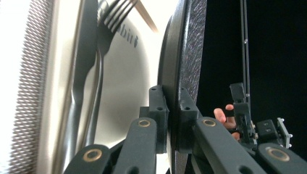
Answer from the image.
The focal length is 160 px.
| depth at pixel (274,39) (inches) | 34.1 |
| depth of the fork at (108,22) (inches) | 6.0 |
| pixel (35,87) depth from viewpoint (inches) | 3.5 |
